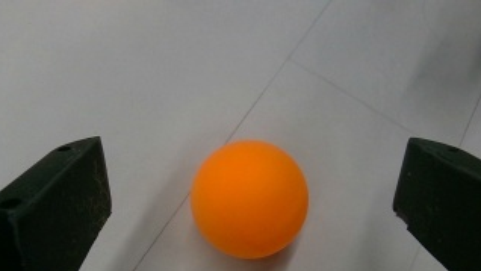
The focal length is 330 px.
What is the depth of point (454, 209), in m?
0.076
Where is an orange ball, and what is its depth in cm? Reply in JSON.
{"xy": [250, 199], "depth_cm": 9.8}
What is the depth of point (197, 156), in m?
0.140
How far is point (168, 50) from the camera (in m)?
0.158
